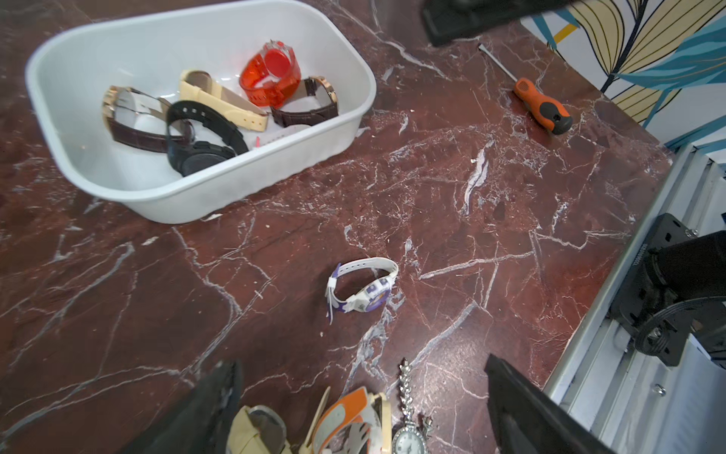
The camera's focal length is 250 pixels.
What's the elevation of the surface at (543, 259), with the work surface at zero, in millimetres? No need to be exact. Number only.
0
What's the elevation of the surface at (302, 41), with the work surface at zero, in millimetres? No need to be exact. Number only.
39
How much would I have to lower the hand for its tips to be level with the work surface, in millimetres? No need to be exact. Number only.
123
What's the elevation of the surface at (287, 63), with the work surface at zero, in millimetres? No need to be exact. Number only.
34
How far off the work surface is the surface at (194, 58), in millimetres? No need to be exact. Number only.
33
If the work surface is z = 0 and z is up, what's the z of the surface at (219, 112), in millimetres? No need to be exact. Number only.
26
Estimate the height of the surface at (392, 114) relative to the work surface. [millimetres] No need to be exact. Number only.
0
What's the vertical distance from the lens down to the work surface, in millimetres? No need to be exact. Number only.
228
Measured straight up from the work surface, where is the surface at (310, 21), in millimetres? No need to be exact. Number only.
60
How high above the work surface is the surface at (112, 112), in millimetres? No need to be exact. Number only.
39
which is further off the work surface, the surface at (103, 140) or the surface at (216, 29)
surface at (216, 29)
